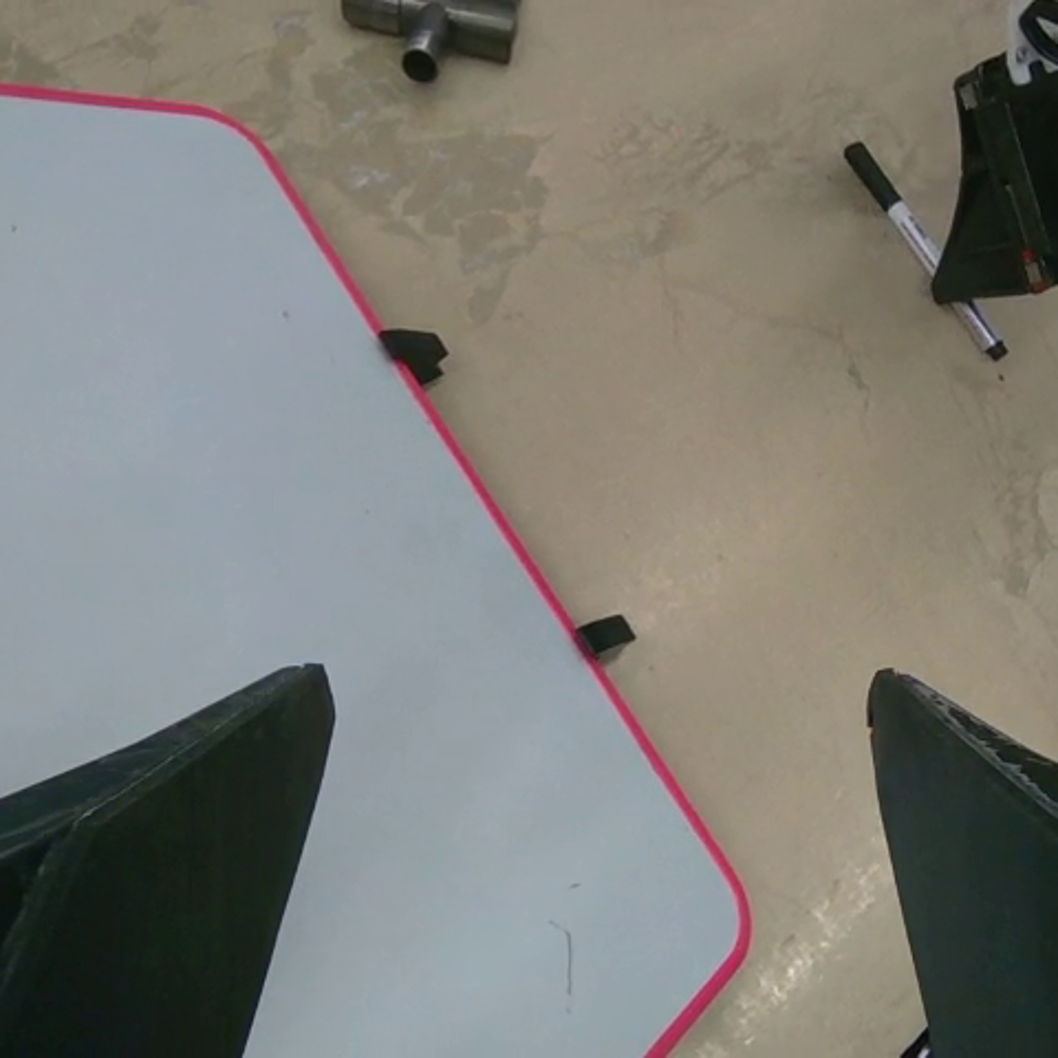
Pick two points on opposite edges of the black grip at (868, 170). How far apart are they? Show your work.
Real span: about 3.9 cm
Opposite edges: (851, 146), (891, 204)
Span in the image = sqrt((891 - 851)^2 + (204 - 146)^2) = 70 px
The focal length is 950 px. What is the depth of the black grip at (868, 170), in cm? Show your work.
Depth = focal length * real span / span in the image = 950 * 3.9 / 70 = 52.9 cm
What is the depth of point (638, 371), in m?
0.46
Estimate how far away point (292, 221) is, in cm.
40.7
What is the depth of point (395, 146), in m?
0.47
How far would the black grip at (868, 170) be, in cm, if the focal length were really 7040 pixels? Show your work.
Depth = focal length * real span / span in the image = 7040 * 3.9 / 70 = 392.2 cm
